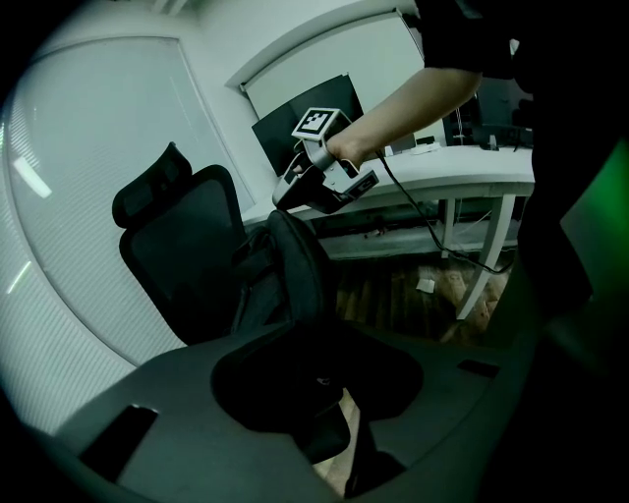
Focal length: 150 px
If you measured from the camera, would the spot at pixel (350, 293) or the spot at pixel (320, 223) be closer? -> The spot at pixel (350, 293).
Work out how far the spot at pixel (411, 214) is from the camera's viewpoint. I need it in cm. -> 139.6 centimeters.
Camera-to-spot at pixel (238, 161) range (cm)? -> 93.6 centimeters.
